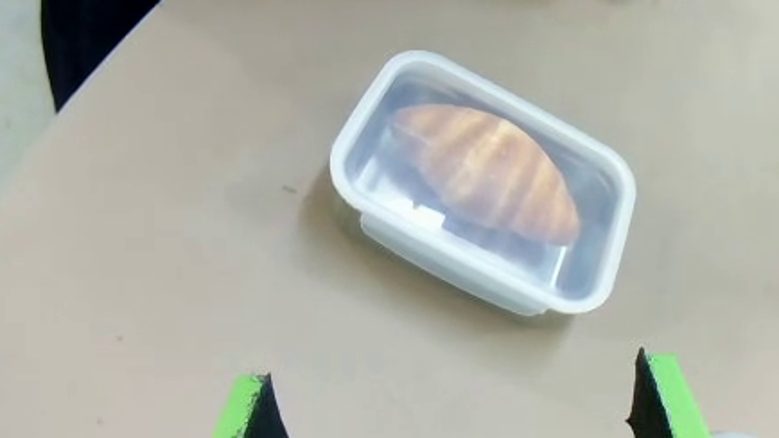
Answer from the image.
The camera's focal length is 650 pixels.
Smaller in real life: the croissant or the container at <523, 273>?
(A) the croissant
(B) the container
A

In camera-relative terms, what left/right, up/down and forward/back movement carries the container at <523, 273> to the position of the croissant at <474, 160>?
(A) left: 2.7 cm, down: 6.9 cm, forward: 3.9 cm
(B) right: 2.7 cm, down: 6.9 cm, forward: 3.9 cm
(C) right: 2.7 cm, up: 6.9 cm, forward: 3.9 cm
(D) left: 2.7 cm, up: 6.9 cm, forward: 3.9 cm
D

